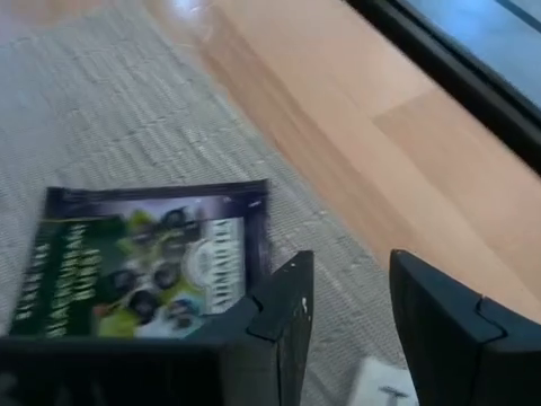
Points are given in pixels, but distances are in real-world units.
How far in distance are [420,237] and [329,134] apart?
0.181ft

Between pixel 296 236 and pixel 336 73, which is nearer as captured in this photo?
pixel 296 236

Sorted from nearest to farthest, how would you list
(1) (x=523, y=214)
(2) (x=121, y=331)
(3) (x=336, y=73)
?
(2) (x=121, y=331) < (1) (x=523, y=214) < (3) (x=336, y=73)

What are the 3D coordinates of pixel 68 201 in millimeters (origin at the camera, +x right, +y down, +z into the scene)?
(-68, -1, 130)

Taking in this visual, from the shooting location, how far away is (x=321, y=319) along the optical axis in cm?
11.1

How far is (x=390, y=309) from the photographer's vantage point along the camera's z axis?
11.3cm

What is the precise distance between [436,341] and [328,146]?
9.2 cm

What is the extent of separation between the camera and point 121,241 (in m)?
0.122

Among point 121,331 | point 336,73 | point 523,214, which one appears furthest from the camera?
point 336,73

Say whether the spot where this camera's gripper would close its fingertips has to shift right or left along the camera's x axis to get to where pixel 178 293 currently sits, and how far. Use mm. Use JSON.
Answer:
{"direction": "left", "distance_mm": 49}

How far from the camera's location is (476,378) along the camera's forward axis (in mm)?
57

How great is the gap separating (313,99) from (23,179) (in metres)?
0.113

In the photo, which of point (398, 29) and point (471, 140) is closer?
point (471, 140)

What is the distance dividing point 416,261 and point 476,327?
0.036 metres

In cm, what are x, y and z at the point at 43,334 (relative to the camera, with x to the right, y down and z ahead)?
(-6.3, 3.7, 10.9)

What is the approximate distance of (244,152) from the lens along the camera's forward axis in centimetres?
14.3

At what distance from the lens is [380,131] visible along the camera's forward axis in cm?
15.1

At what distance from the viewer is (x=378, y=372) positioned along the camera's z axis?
0.338ft

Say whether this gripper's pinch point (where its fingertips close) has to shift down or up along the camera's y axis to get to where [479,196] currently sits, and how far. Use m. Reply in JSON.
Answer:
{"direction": "up", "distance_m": 0.023}

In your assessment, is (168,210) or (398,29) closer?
(168,210)

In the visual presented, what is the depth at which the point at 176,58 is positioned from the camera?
17.1cm

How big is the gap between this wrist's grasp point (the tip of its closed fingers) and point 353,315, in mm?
16

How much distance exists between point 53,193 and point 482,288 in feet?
0.492

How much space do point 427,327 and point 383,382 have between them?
3.7 cm

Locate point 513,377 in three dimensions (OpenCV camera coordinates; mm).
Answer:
(35, 25, 48)

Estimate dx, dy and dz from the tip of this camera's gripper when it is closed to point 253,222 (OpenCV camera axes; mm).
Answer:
(-28, -13, 18)

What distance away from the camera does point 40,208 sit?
12.9 cm
